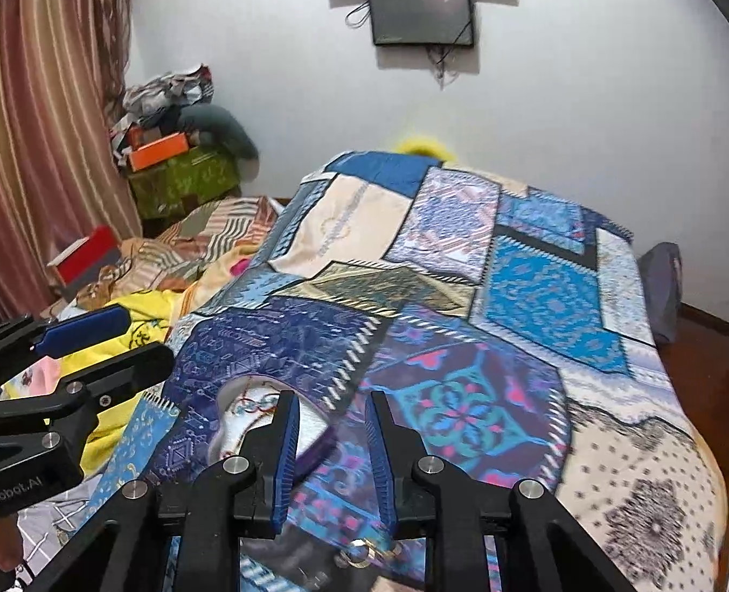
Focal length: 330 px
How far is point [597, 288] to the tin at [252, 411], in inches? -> 23.2
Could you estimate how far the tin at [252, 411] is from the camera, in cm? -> 25.0
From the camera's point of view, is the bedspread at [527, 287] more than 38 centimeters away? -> yes
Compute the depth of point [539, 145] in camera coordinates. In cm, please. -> 110.7
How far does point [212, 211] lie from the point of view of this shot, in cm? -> 105.8
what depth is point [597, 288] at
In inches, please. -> 19.7
